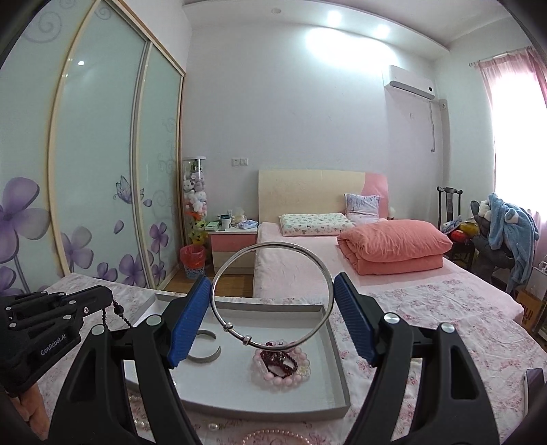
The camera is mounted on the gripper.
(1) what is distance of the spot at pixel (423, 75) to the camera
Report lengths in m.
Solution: 1.92 metres.
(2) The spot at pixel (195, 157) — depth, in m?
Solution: 1.99 metres.
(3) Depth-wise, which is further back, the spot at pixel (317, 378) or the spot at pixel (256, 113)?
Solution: The spot at pixel (256, 113).
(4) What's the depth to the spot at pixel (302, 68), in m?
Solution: 1.96 metres.
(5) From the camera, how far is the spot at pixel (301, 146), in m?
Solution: 2.16 metres.
